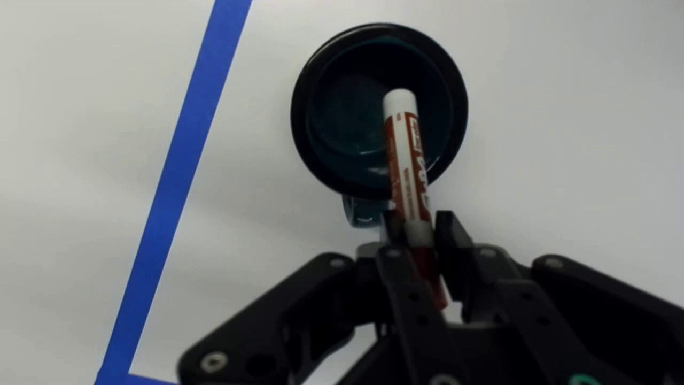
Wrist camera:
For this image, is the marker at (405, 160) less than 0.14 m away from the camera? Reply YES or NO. NO.
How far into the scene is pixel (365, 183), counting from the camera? Approx. 0.242 m.
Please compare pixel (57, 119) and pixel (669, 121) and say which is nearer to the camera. Pixel (57, 119).
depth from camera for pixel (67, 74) Approx. 0.278 m.
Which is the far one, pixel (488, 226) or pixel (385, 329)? Pixel (488, 226).
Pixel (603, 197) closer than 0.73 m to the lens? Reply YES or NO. YES.
